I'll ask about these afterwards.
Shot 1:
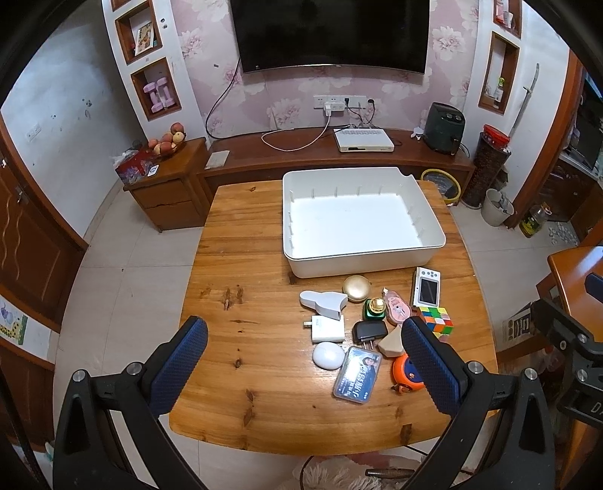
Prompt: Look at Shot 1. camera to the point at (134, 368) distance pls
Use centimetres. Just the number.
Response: 6.3

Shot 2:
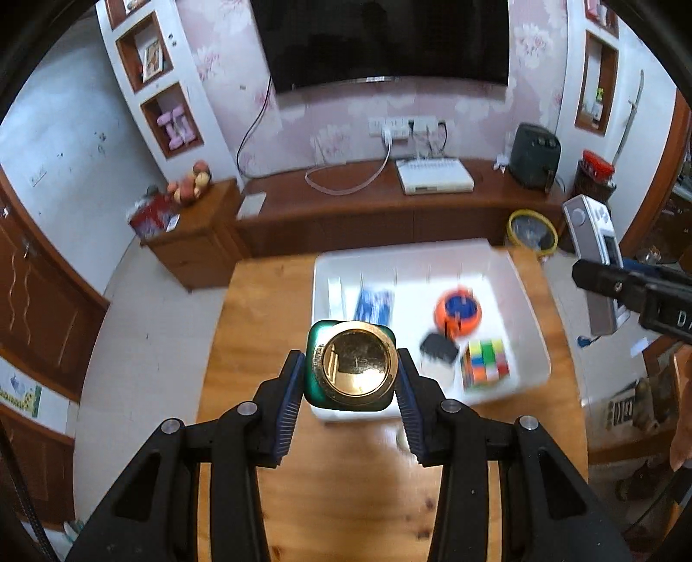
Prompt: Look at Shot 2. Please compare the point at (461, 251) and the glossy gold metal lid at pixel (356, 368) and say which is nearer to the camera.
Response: glossy gold metal lid at pixel (356, 368)

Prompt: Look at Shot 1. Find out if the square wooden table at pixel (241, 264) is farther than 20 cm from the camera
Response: Yep

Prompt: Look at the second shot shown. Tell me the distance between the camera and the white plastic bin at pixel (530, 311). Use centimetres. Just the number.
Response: 30.7

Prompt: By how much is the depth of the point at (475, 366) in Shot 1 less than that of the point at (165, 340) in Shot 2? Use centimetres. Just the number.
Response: 117.9

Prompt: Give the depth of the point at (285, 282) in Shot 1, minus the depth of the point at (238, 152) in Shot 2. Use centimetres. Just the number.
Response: -75.8

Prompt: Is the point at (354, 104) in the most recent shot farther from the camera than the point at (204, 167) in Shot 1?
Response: Nope

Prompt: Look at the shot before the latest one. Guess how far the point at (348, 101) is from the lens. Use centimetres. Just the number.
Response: 119.6

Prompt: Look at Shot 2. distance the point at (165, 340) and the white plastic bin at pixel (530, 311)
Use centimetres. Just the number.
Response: 161.0

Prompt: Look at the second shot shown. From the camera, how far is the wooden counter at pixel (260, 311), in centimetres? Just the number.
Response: 46.7

